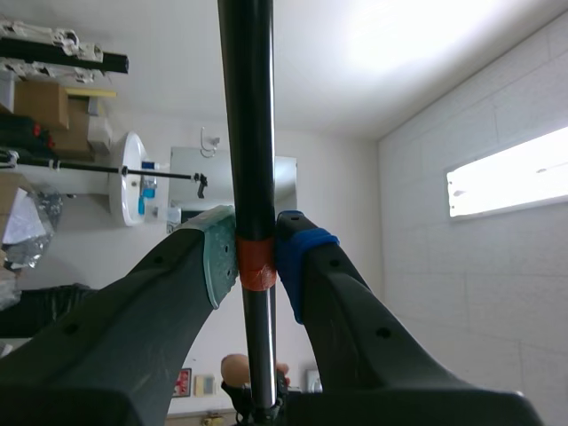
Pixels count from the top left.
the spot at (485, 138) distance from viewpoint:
176.1 cm
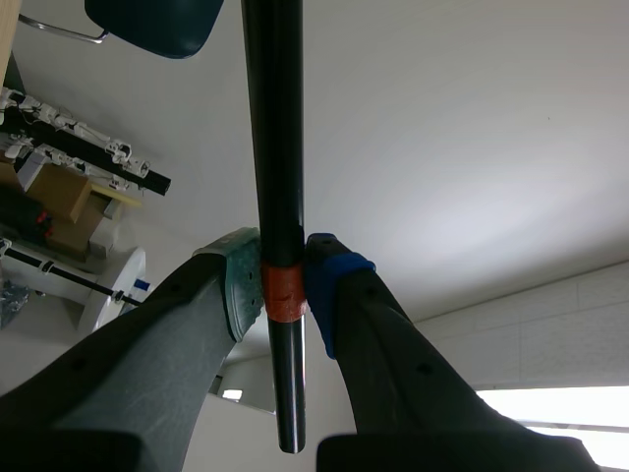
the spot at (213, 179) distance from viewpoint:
180.0 cm
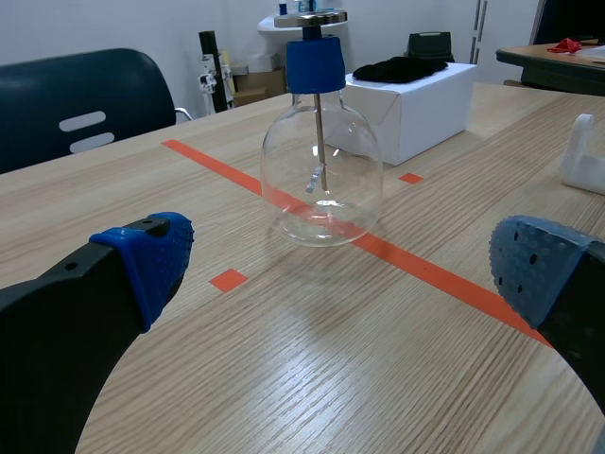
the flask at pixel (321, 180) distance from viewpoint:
25.5 cm
